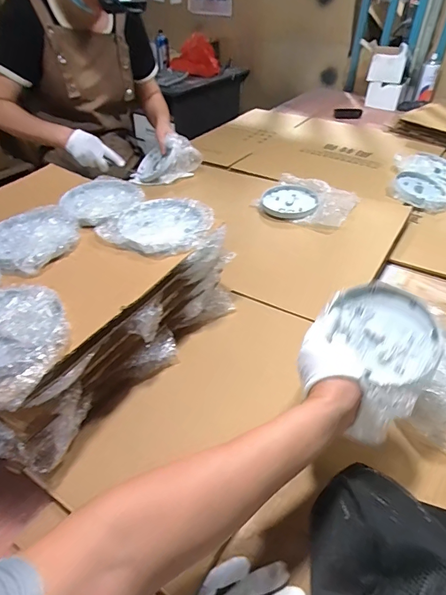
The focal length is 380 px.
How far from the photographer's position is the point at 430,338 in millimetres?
465

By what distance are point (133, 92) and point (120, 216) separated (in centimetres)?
64.8

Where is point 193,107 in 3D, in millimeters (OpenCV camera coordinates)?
(-137, -874, 1756)

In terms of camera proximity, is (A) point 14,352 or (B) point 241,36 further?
(B) point 241,36

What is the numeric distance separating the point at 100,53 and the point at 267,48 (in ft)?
3.468

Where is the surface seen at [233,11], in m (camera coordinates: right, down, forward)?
(0.049, -1.269, 1.691)

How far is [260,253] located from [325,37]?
129.1 cm

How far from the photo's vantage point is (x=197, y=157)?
102.4cm

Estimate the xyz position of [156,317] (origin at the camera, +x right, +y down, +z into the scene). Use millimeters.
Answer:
(-92, 28, 533)

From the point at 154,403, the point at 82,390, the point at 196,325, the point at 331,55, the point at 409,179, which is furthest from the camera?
the point at 331,55

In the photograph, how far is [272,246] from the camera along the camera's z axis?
33.10 inches

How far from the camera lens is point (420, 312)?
490 millimetres

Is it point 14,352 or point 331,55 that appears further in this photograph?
point 331,55

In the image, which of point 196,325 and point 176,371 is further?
point 196,325

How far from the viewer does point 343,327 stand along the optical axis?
490 mm

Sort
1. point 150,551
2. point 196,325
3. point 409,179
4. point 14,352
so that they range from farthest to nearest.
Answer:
point 409,179 > point 196,325 > point 14,352 > point 150,551

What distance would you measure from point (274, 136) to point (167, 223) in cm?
77.6

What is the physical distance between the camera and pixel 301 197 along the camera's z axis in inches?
36.06

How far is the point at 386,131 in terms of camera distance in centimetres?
123.8

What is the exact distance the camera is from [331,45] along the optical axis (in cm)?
160.7

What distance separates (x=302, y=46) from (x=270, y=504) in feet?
5.995

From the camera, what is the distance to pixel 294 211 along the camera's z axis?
35.22 inches

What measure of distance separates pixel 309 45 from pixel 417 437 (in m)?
1.720
